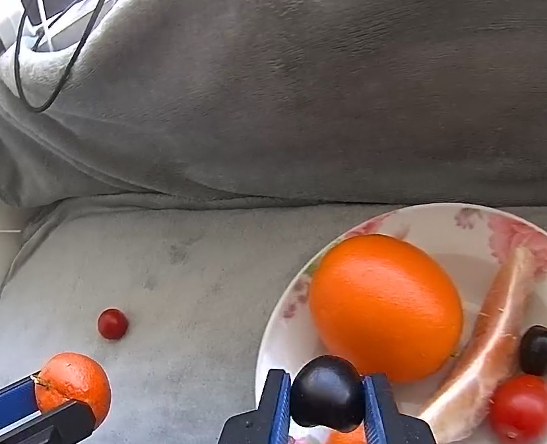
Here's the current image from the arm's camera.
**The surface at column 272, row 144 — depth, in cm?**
That's 24.8 cm.

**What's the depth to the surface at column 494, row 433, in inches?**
Maybe 5.9 in.

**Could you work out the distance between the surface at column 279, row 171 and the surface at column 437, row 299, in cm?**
That's roughly 15.1 cm.

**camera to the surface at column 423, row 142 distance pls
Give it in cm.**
22.0 cm from the camera.

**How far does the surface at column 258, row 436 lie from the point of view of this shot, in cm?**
Estimated at 8.4 cm.

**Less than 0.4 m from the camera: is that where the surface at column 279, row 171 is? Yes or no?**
yes

